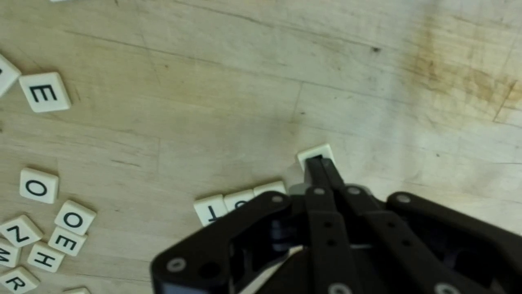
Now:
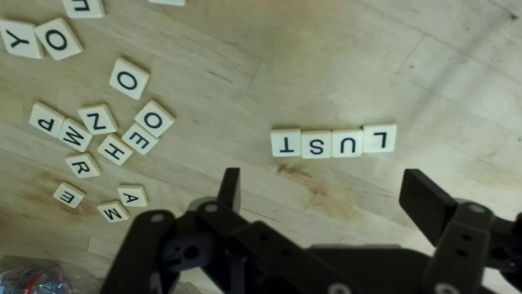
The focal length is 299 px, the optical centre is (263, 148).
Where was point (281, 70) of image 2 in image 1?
[182, 144]
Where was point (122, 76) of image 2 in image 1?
[30, 185]
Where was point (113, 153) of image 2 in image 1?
[44, 261]
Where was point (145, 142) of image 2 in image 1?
[72, 243]
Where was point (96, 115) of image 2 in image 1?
[16, 227]
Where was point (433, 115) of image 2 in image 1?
[343, 151]
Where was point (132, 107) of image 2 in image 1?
[52, 211]
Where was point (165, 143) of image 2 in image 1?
[95, 238]
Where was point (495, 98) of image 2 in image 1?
[394, 123]
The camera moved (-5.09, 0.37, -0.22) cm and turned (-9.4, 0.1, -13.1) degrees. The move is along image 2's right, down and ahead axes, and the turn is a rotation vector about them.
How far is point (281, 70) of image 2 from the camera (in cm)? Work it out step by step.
Match in image 1: (182, 144)
Lens distortion: small
Without the rotation = (182, 144) rotated by (9.4, -0.1, 13.1) degrees = (188, 76)
Disparity in x = 188 − 281 = -93 px
Pixels from centre = 188 − 263 = -75 px
Depth = (focal length × move right − pixels from centre × move ahead) ÷ disparity = (299 × (-5.09) − (-75) × (-0.22)) ÷ (-93) = (-1521.91 − 16.5) ÷ (-93) = -1538.41 ÷ (-93) = 16.5 cm
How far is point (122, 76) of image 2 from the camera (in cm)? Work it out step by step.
Match in image 1: (30, 185)
Lens distortion: small
Without the rotation = (30, 185) rotated by (9.4, -0.1, 13.1) degrees = (31, 82)
Disparity in x = 31 − 122 = -91 px
Pixels from centre = 31 − 263 = -232 px
Depth = (focal length × move right − pixels from centre × move ahead) ÷ disparity = (299 × (-5.09) − (-232) × (-0.22)) ÷ (-91) = (-1521.91 − 51.04) ÷ (-91) = -1572.95 ÷ (-91) = 17.3 cm
